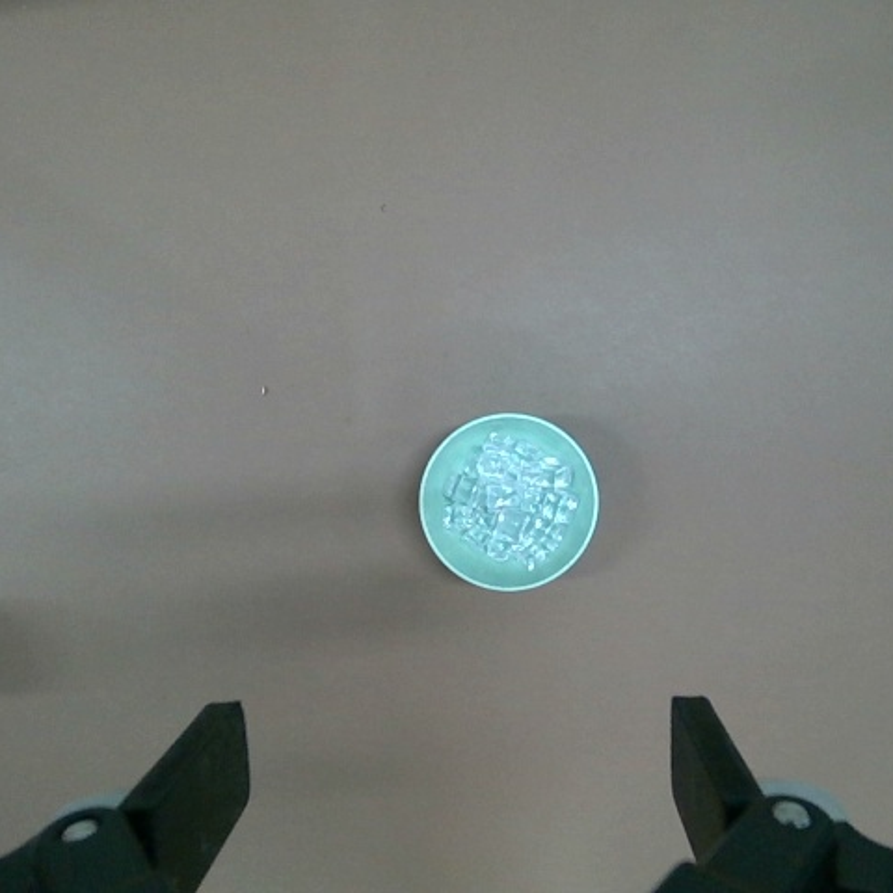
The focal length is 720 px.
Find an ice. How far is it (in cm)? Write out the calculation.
Location: (506, 495)
Endpoints: (459, 470), (566, 531)
Size in the image = √((566 − 459)² + (531 − 470)²) = 123 px
True size ≈ 9.6 cm
Depth = focal length × true size ÷ size in the image = 720 × 9.6 ÷ 123 = 56.2 cm
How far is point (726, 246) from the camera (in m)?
0.577
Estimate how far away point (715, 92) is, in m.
0.569
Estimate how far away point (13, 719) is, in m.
0.607
